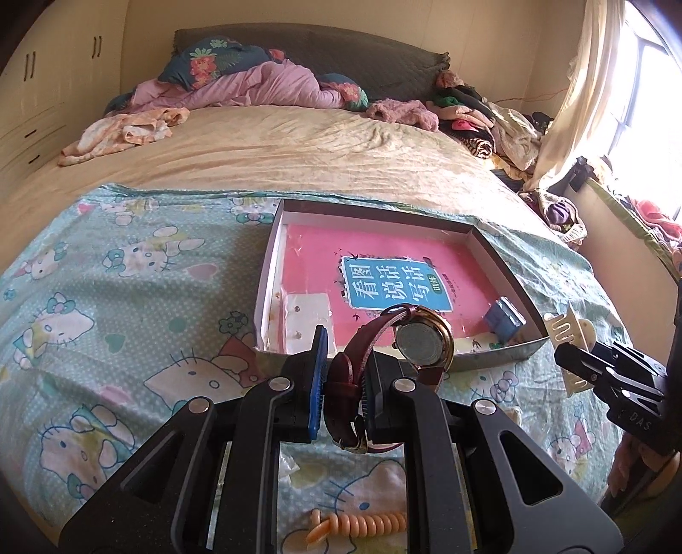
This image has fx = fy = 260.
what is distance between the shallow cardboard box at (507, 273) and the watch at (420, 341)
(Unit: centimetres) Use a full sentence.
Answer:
From the shallow cardboard box at (507, 273) to the watch at (420, 341) it is 25.9 cm.
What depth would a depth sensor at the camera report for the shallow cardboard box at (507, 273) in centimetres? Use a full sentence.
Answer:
Measured from the camera, the shallow cardboard box at (507, 273) is 30.7 cm away.
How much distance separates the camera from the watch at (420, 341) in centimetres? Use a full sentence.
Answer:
The estimated depth of the watch at (420, 341) from the camera is 12.9 cm.
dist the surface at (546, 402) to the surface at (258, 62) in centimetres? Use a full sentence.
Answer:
The vector from the surface at (546, 402) to the surface at (258, 62) has a length of 165.6 cm.
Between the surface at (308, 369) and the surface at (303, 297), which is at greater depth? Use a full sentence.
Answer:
Seen from the camera, of the surface at (308, 369) and the surface at (303, 297) the further one is the surface at (303, 297).
